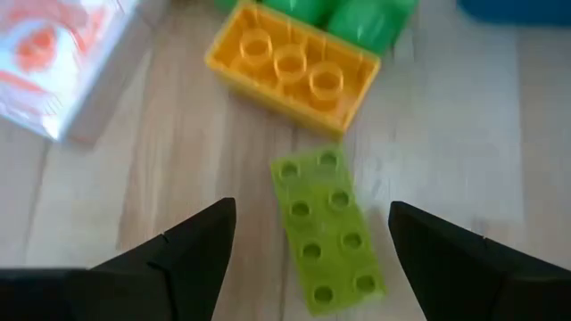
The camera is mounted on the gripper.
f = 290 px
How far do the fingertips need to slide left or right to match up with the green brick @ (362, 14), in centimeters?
right 1.9 cm
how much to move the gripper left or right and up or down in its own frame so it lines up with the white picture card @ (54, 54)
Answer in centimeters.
left 11.4 cm; up 5.5 cm
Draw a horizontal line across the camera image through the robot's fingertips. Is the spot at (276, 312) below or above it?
below
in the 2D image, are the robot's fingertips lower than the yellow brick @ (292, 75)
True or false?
true
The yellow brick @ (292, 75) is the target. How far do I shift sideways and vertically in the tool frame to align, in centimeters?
left 0.8 cm; up 4.7 cm
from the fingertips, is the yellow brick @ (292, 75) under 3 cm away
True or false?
false
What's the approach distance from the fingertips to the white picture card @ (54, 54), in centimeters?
roughly 4.2 cm
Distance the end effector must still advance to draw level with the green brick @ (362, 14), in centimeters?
roughly 2.9 cm
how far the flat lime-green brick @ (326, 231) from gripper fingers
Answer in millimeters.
roughly 11 mm
